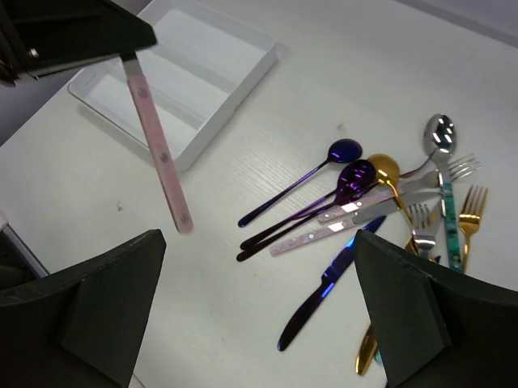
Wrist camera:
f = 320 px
Which image half, left or right, should the arm drop a lid in so it shares a side with the silver fork located at (423, 232)?
1) right 2) left
1)
Would the gold fork located at (470, 217) be cut away before the middle if you cropped the photo bit by bit from its left side?
1) yes 2) no
2)
Is the silver fork located at (423, 232) in the direction the gripper goes when it moves left in the camera image?
1) no 2) yes
1)
